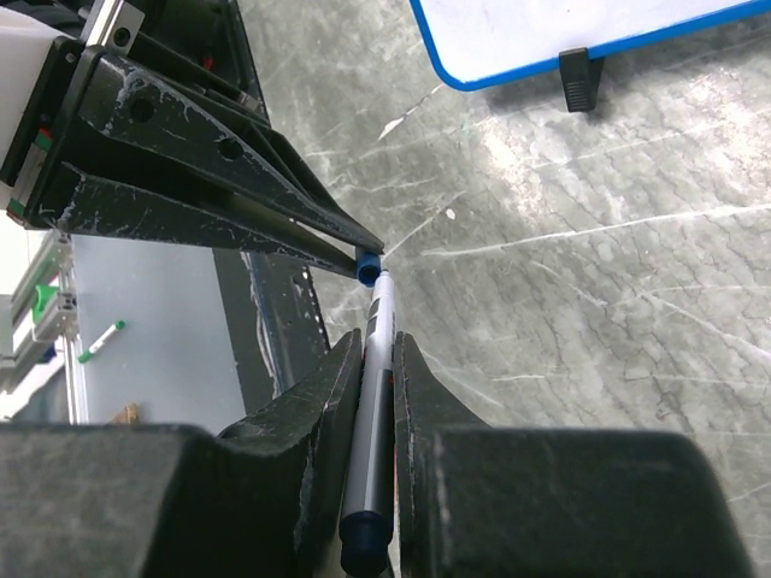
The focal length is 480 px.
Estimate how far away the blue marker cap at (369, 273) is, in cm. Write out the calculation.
True size ≈ 1.6 cm
Opposite edges: (368, 252), (370, 287)
Size in the image = √((370 - 368)² + (287 - 252)²) = 35 px
Distance = focal length × true size / size in the image = 480 × 1.6 / 35 = 21.9 cm
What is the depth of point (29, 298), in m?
0.858
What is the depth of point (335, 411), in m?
0.091
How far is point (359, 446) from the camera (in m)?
0.102
